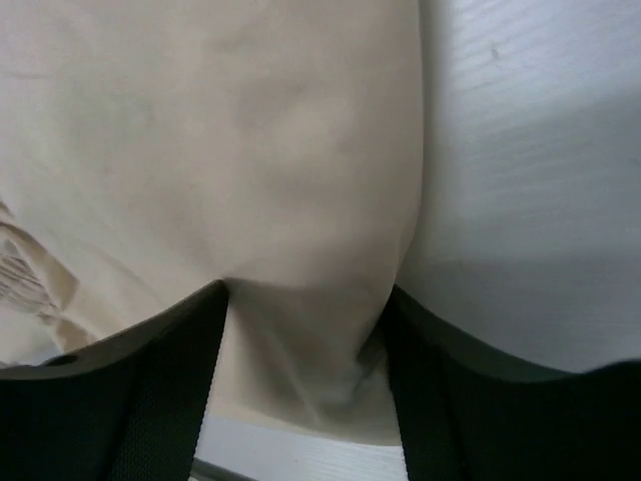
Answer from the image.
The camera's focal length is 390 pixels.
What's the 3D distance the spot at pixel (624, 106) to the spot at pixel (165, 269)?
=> 162 millimeters
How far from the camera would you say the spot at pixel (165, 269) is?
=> 167 millimeters
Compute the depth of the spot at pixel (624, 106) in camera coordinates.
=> 89 millimeters
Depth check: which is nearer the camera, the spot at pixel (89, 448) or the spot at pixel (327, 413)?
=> The spot at pixel (89, 448)
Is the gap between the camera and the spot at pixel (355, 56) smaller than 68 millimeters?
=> No
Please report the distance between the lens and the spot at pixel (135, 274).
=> 180 millimeters
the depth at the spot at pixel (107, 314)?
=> 206 millimeters
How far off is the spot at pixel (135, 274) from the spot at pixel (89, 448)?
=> 127 millimeters
